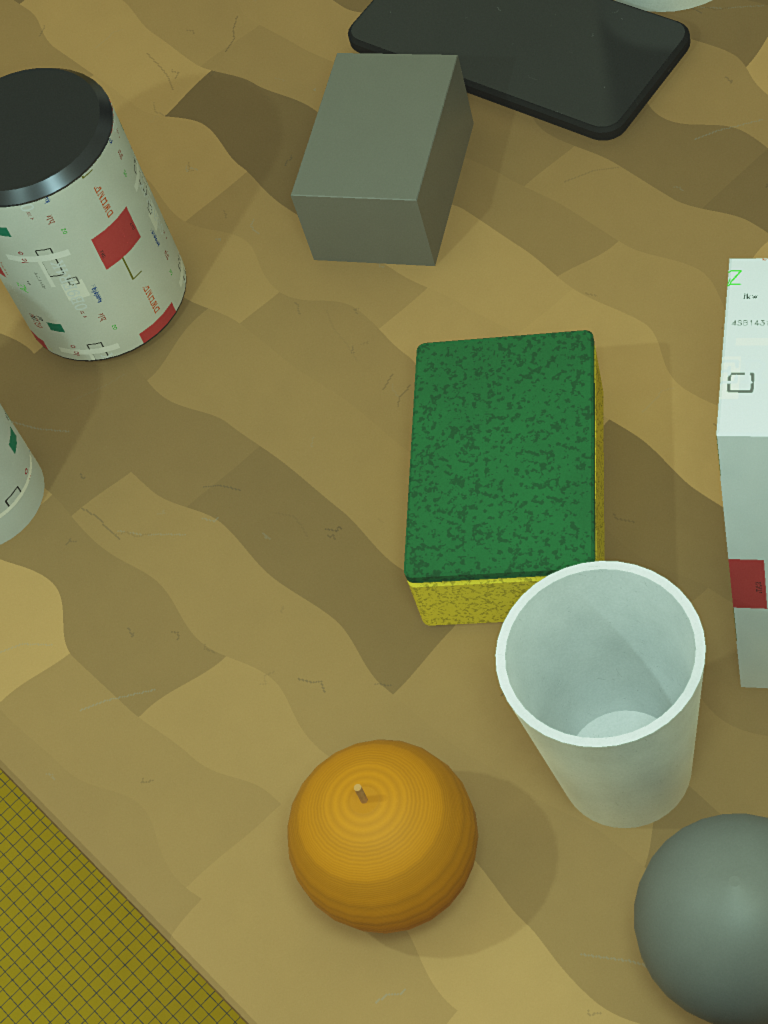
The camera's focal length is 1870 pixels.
What distance is the can at (80, 221) from the camera at? A rough figure will do. 746 millimetres or so.
What distance is the phone at (538, 53) from the camera at? A rough figure will do. 854 millimetres or so.
What distance is the cup at (607, 683) from the camera at? A rough figure will do. 661 millimetres or so.
What distance is point (371, 798) from the camera at? A rough figure will do. 615 millimetres or so.
